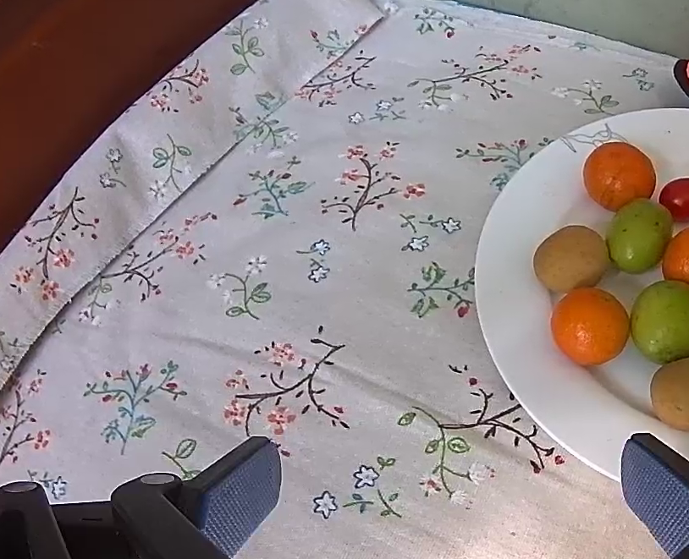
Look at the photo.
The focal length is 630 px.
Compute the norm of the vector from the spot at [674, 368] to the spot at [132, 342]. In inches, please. about 9 in
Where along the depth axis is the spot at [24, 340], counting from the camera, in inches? about 12 in
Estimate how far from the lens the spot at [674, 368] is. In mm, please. about 202 mm
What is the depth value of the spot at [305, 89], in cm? about 40 cm
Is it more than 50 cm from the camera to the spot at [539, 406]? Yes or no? no
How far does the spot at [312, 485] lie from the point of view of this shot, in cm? about 24 cm
